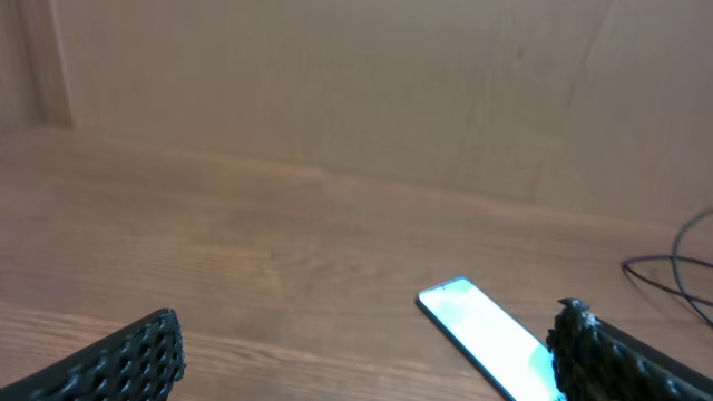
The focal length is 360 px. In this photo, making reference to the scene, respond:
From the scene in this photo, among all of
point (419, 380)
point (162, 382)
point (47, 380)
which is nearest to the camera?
point (47, 380)

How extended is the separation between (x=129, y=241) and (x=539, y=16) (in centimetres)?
60.8

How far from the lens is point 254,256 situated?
399mm

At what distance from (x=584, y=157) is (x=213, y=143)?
2.071 ft

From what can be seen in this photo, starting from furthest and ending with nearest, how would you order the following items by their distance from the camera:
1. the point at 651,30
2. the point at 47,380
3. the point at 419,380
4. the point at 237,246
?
the point at 651,30 → the point at 237,246 → the point at 419,380 → the point at 47,380

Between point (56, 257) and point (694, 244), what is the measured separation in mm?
874

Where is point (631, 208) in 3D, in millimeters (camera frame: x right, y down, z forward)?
(488, 14, 640)

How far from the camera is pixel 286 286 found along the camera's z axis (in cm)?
36.6

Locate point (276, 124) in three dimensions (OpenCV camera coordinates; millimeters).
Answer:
(-135, -129, 605)

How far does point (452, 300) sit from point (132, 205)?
40.1 cm

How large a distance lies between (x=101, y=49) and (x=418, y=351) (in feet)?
2.097

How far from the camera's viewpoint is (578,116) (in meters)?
0.573

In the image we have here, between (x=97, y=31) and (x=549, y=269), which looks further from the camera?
(x=97, y=31)

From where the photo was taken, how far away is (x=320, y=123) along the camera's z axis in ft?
1.969

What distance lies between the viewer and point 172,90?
589mm

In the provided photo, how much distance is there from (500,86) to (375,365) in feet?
1.500

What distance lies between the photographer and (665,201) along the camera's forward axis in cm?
63.0

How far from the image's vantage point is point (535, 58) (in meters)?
0.539

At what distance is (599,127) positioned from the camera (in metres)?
0.579

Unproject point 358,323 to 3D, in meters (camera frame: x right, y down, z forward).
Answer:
(0.000, 0.114, 0.338)

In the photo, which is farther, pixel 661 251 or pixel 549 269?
pixel 661 251

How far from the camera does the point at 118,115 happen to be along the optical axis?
613 mm

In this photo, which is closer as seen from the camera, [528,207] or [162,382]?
[162,382]
